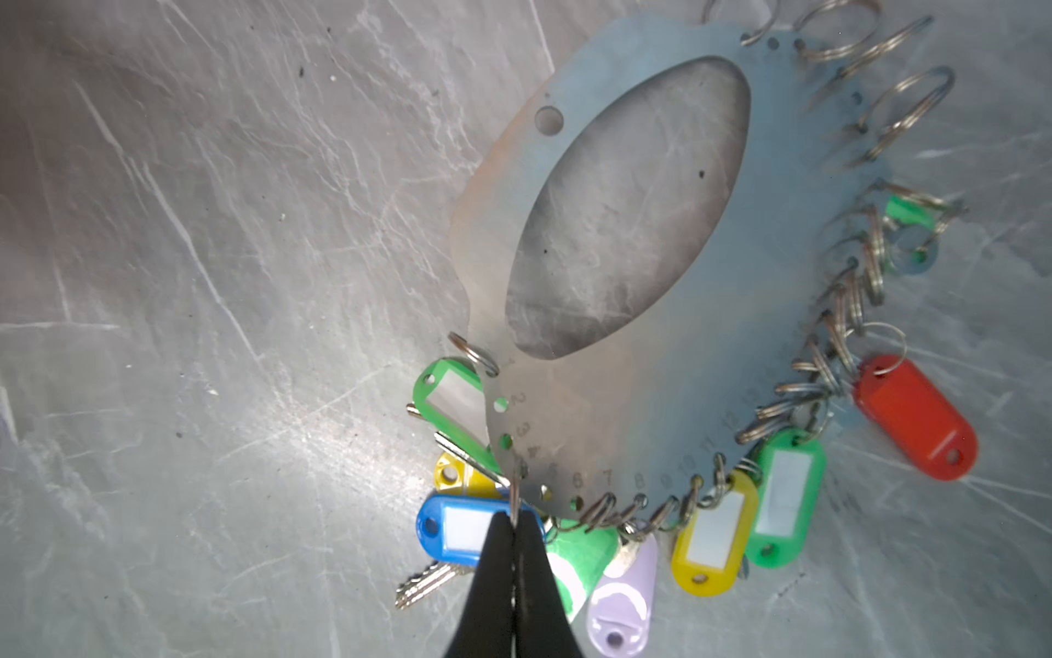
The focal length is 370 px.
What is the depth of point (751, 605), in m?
0.136
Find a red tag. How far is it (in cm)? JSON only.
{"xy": [900, 401], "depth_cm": 12.4}
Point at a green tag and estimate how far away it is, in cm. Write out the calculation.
Pixel: (790, 464)
Edge pixels: (765, 567), (799, 429)
Span in the image = sqrt((799 - 765)**2 + (567 - 429)**2) = 142 px
Physical span ~ 4.9 cm
Depth = focal length * physical span / span in the image = 370 * 4.9 / 142 = 12.8 cm
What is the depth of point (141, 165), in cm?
14.4
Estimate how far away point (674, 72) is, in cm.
13.2
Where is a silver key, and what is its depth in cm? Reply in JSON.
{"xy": [425, 581], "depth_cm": 14.2}
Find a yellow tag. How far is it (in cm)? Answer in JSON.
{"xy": [710, 544], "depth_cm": 12.4}
